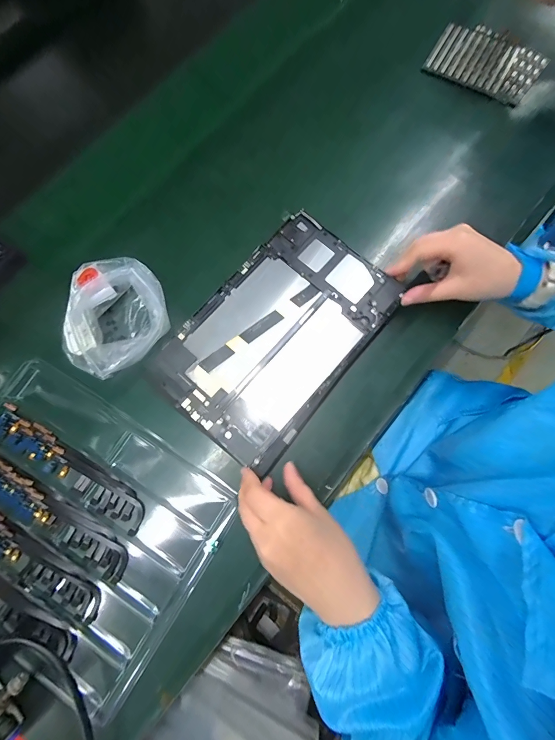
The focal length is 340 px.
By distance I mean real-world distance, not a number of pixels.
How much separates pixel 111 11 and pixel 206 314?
851 millimetres

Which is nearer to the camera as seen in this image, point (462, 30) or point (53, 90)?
point (462, 30)

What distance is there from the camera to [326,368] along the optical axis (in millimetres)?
334

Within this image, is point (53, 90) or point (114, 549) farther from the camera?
point (53, 90)

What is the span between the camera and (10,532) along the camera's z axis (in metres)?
0.323

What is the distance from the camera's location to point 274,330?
34.2 cm

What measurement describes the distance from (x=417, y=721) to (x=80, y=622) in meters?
0.288

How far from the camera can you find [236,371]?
33.3cm

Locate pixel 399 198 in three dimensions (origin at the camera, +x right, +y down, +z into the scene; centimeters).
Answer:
(15.0, -21.0, 41.3)

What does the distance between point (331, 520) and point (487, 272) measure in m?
0.267

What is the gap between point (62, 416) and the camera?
350 mm

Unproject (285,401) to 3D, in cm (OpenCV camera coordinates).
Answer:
(0.8, 3.1, 32.7)

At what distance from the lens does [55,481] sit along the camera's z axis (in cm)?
33.4

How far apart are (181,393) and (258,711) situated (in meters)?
0.480

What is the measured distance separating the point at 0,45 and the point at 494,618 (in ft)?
3.825

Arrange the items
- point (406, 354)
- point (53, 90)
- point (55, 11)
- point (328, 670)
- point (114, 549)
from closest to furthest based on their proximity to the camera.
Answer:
point (328, 670)
point (114, 549)
point (406, 354)
point (55, 11)
point (53, 90)

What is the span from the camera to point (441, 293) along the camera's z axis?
0.335 m

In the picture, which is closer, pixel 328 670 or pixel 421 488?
pixel 328 670

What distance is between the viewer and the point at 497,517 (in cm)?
26.2

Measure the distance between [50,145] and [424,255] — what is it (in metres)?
0.925

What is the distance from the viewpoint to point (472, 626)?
0.762ft

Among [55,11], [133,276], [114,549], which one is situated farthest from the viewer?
[55,11]

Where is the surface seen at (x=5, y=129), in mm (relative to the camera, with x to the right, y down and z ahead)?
(-591, -522, 732)
